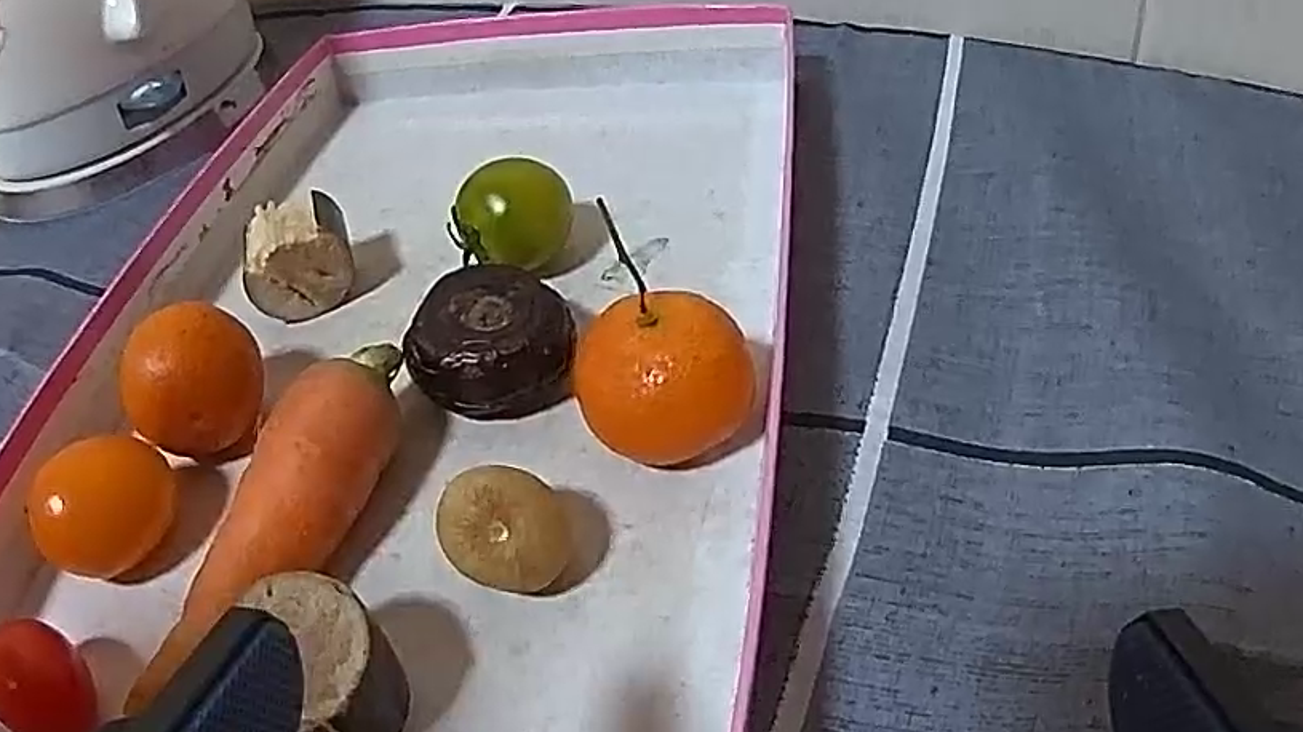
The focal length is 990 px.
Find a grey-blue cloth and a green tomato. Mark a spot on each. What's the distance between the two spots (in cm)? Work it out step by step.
Grey-blue cloth: at (1217, 363), depth: about 23.1 cm
Green tomato: at (515, 211), depth: about 25.8 cm
Gap across the image: about 18.8 cm
Depth gap = 25.8 - 23.1 = 2.7 cm
Straight-line distance = sqrt(gap across the image^2 + depth gap^2) = sqrt(18.8^2 + 2.7^2) = 19.0 cm
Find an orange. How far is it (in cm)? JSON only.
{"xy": [186, 363], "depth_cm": 21.3}
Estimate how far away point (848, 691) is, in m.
0.176
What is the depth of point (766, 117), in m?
0.332
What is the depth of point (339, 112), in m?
0.366
